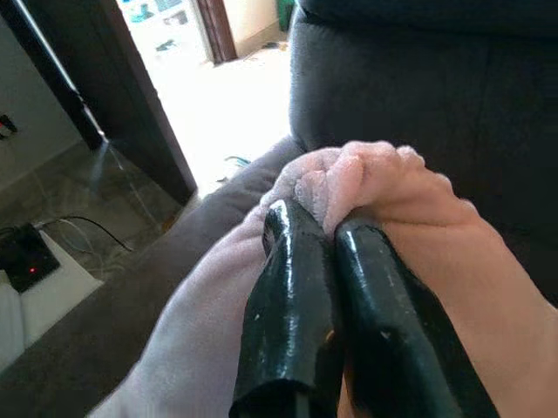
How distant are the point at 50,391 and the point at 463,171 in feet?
1.580

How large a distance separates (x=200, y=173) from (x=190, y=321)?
106.4 cm

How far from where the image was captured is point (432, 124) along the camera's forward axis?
0.396m

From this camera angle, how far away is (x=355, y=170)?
0.307 ft

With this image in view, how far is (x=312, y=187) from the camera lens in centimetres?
9.4

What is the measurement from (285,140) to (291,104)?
73 millimetres

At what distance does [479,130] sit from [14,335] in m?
0.806

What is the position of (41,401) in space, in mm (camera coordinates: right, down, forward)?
(-222, 188, 330)

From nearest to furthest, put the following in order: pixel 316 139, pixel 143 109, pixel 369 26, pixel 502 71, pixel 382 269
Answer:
pixel 382 269, pixel 502 71, pixel 369 26, pixel 316 139, pixel 143 109

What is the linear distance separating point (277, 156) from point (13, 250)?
655 mm

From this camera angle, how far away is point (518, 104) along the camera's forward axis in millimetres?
349

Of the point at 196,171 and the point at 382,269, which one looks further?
the point at 196,171

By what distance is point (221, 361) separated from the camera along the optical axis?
0.101m

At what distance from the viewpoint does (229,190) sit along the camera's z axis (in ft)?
1.733

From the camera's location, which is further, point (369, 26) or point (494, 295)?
point (369, 26)

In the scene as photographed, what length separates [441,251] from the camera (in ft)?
0.349

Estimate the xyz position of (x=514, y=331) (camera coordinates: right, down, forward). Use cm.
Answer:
(7.0, 3.8, 10.2)

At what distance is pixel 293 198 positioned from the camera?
0.096m

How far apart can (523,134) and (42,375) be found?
0.539 metres

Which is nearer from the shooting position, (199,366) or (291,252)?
(291,252)

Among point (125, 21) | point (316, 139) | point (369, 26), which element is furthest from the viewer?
point (125, 21)

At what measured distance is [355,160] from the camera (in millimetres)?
95

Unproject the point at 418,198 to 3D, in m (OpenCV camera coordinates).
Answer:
(0.044, -0.001, 0.108)
